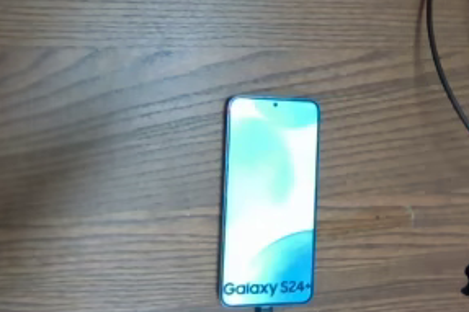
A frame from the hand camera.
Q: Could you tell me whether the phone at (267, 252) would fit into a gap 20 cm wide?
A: yes
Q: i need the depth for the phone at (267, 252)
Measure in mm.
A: 403 mm
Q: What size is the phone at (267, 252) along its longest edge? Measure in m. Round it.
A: 0.16 m
